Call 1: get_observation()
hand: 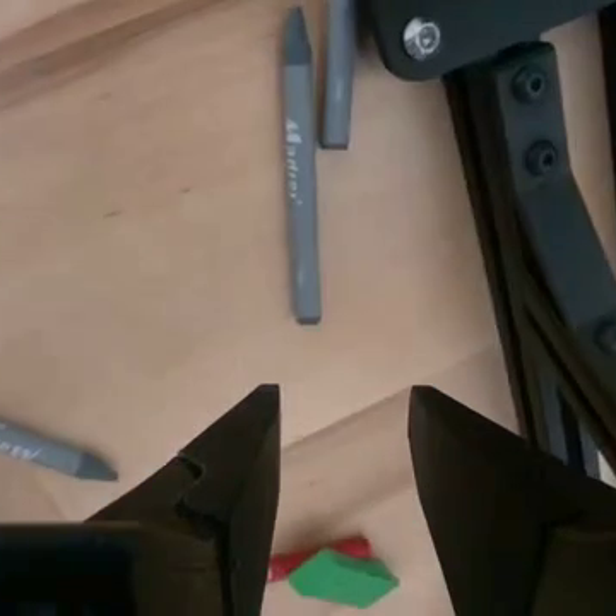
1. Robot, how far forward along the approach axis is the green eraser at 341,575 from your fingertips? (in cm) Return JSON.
{"value_cm": 6.6}
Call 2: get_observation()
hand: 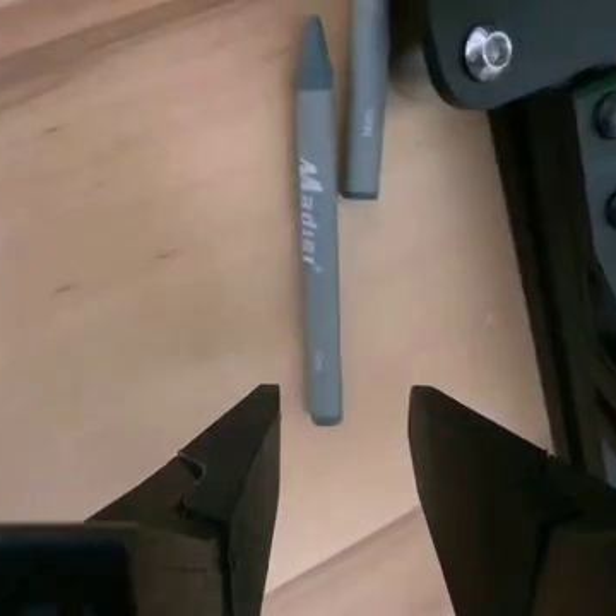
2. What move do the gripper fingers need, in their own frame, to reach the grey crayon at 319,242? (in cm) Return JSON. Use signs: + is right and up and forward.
{"right_cm": -0.6, "up_cm": 2.9, "forward_cm": 1.5}
